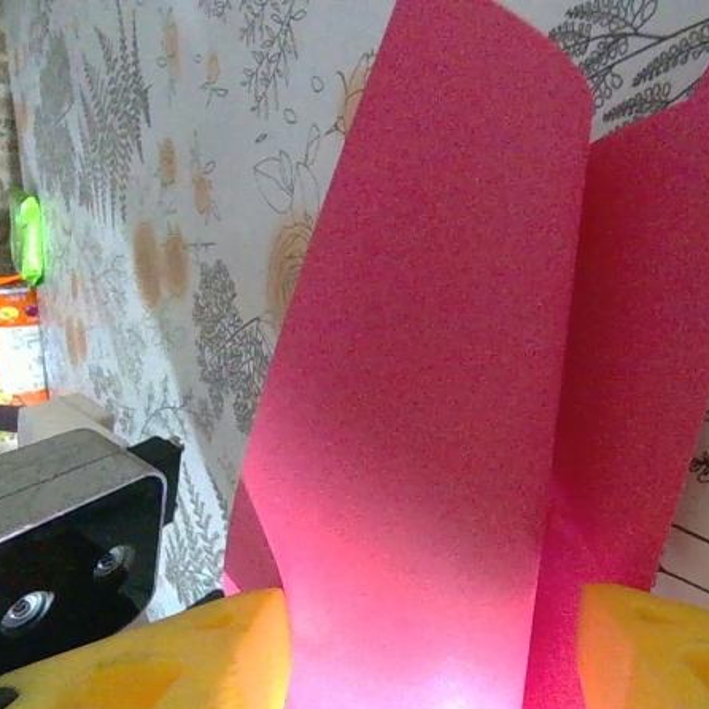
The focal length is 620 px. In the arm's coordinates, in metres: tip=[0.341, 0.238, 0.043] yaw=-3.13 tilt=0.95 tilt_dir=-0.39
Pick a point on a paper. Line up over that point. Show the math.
Paper: pixel (437, 366)
Spot straight below the gripper: (441, 614)
Error right in the image ~ 0.002 m
Error up in the image ~ 0.038 m
Image right, in the arm's axes = (cos(yaw), sin(yaw)) = (cos(-3.13), sin(-3.13)) = (-1.000, -0.012)
Image up, in the arm's axes = (-sin(yaw), cos(yaw)) = (0.012, -1.000)
Move = error right * image right + error up * image up = 0.002 * (-1.000, -0.012) + 0.038 * (0.012, -1.000) = (-0.002, -0.038) m
Goal = tip + move = (0.341, 0.238) + (-0.002, -0.038) = (0.339, 0.200) m
Length of the move = sqrt((-0.002)**2 + (-0.038)**2) = 0.038 m
Lined up already (within 0.02 m)? 0.038 >= 0.02, so no
